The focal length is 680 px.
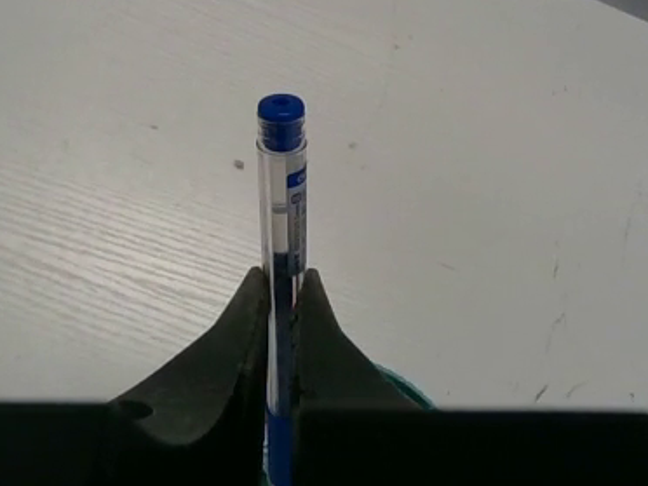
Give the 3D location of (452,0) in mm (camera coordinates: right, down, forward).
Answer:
(89, -169, 468)

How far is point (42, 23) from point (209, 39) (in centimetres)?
10.1

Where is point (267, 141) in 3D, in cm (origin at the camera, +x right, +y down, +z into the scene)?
(-1.0, -1.8, 12.1)

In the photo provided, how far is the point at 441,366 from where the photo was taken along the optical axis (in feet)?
1.374

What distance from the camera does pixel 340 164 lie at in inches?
16.88

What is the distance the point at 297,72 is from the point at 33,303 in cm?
21.1

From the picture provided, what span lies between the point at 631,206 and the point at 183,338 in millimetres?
313

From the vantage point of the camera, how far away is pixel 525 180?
17.93 inches

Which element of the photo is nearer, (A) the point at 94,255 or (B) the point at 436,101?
(A) the point at 94,255

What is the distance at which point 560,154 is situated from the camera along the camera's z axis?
465 millimetres

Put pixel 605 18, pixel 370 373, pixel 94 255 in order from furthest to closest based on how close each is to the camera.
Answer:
pixel 605 18 > pixel 94 255 > pixel 370 373

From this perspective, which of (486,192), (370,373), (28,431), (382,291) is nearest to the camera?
(28,431)

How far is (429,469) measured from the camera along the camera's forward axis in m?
0.032

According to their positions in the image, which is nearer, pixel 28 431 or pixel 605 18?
pixel 28 431

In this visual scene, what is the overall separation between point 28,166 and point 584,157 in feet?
1.177

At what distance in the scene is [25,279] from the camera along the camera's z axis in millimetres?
375

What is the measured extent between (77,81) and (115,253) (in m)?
0.108

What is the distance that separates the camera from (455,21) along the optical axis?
0.466 metres

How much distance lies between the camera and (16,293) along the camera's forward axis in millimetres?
373

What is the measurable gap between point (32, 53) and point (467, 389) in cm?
33.1

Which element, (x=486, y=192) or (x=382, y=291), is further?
(x=486, y=192)

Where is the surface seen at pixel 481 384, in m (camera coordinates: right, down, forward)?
(0.096, 0.086, 0.422)

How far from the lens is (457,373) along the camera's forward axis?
16.54 inches
